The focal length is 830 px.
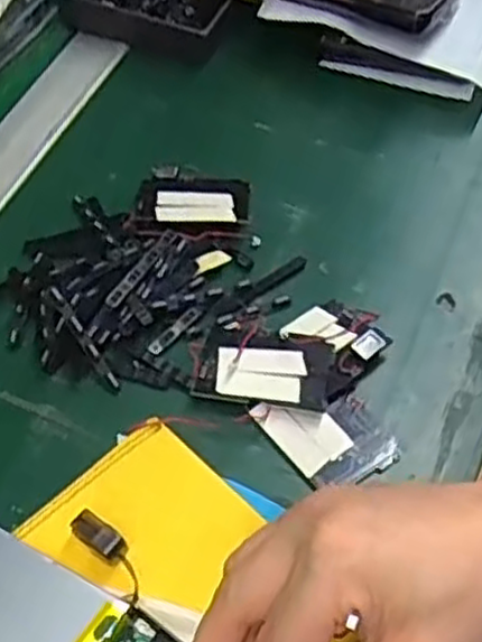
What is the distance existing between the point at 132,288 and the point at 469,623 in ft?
0.763

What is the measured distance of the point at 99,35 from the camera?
1.921 feet

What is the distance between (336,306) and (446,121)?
18.3cm

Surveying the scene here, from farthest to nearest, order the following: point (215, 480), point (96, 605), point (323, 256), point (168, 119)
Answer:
point (168, 119)
point (323, 256)
point (215, 480)
point (96, 605)

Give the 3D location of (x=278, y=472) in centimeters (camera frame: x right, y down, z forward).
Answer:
(1.8, 7.1, 38.5)

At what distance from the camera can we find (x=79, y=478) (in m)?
0.380

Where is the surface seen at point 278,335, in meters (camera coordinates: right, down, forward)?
(0.019, 0.008, 0.425)

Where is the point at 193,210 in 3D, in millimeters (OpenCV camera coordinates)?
(-27, -62, 474)

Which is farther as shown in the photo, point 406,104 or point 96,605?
point 406,104

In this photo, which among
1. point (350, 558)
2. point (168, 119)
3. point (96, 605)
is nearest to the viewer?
point (350, 558)

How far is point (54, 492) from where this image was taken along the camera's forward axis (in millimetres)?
378

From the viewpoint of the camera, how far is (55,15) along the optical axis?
58.1 centimetres

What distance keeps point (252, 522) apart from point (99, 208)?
212 mm

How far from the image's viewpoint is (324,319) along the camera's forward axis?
17.09 inches

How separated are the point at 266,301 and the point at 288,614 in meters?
0.204

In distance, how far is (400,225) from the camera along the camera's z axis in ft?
1.603

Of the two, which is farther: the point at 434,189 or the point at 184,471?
the point at 434,189

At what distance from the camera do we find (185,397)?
15.93 inches

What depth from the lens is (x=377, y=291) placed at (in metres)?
0.448

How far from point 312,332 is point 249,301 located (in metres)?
0.039

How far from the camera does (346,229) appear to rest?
48.4cm

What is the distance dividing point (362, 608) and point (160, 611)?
103mm
